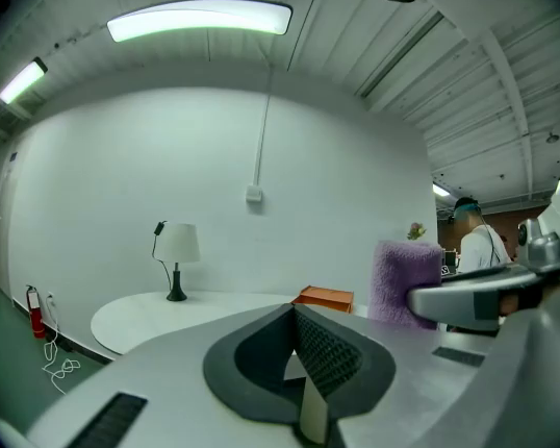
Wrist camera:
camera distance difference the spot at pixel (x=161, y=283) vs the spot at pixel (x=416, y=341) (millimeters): 725
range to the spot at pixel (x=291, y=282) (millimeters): 913
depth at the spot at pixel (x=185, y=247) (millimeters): 624
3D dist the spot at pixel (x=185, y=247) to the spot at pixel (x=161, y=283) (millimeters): 394
